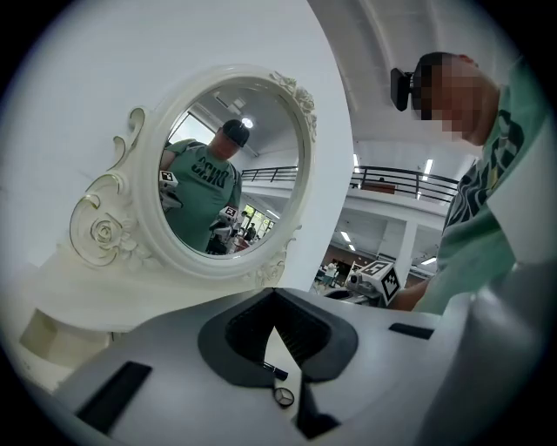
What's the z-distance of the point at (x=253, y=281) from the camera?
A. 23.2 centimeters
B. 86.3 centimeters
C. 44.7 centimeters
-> C
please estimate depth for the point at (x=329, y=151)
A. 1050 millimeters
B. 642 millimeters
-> B
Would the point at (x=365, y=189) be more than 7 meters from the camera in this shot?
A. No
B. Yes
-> A
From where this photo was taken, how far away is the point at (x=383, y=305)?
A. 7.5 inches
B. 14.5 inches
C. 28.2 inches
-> A
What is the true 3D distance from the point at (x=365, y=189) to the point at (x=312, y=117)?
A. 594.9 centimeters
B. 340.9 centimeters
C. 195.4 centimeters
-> B
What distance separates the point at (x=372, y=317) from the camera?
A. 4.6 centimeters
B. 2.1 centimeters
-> A
